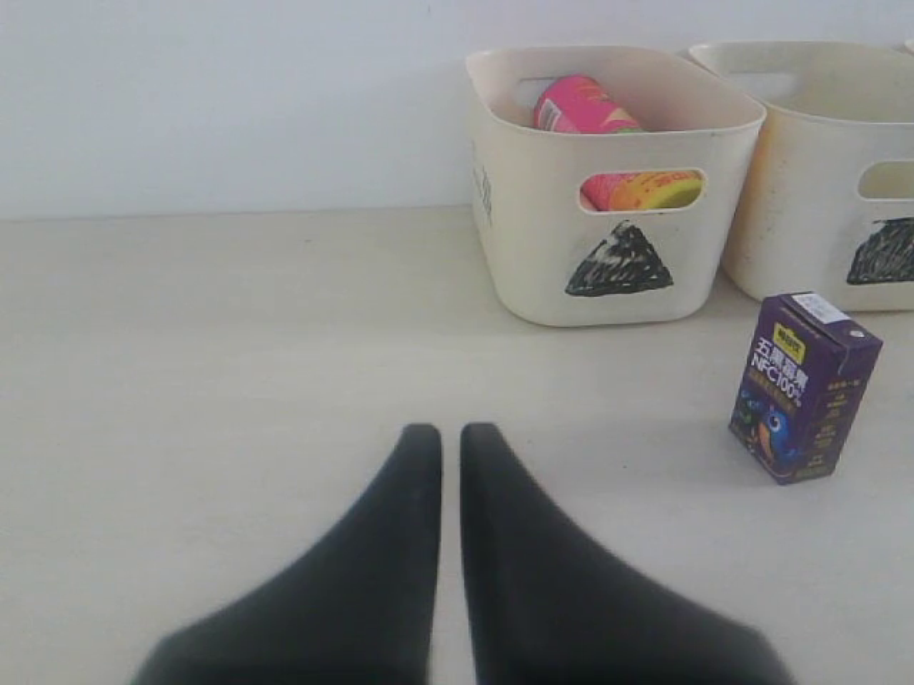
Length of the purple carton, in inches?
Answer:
3.7 in.
